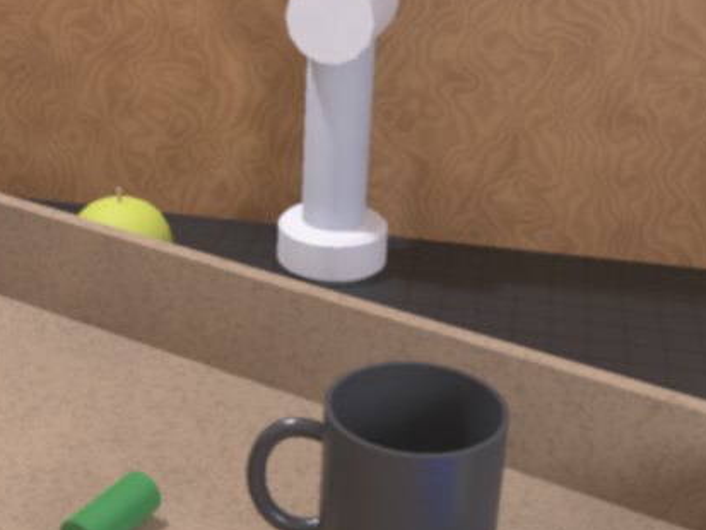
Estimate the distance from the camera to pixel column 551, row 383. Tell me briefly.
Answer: Roughly 0.75 m.
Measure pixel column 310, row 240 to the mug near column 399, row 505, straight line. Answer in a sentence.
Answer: I'd say 0.39 m.
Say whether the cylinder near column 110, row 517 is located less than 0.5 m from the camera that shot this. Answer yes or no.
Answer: No
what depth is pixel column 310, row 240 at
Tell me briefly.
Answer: Somewhere near 0.98 m.
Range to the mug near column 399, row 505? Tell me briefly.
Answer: Around 0.62 m.
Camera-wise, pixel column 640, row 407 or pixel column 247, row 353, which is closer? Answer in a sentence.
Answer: That's pixel column 640, row 407.
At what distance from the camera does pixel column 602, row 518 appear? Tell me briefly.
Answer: 0.74 m, roughly.
